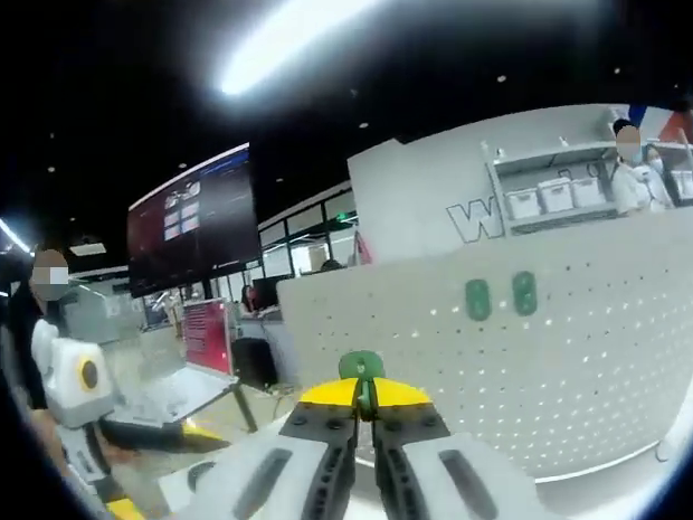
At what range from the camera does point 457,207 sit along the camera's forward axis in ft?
7.979

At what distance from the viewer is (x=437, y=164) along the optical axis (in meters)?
2.525

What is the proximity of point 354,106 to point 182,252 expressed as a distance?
7.439ft

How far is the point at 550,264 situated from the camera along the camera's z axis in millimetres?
165

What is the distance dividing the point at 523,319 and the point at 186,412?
0.705 m

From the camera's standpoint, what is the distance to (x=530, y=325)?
0.588 feet

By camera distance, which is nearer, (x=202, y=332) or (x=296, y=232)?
(x=202, y=332)

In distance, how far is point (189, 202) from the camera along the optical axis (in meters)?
0.585

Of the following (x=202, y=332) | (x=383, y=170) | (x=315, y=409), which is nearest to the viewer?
(x=315, y=409)

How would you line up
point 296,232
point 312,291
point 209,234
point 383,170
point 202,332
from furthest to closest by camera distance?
point 296,232, point 383,170, point 202,332, point 209,234, point 312,291

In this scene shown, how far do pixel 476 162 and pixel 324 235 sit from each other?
2.868 metres

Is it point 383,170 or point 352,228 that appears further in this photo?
point 352,228

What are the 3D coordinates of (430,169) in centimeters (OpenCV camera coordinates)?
(100.2, -110.3, 258.0)

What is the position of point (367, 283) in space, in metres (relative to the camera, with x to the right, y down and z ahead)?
(0.026, 0.029, 0.294)

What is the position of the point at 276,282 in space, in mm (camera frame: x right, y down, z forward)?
(-927, 291, 3033)

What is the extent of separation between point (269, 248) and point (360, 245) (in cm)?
313.9

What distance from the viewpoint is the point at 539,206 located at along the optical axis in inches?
57.94

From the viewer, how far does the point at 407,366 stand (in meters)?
0.267

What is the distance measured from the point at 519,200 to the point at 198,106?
9.698 feet

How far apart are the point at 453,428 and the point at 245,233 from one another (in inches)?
23.38

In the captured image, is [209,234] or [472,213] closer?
[209,234]

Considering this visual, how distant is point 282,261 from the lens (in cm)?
504.8

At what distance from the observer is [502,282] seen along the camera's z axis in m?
0.198
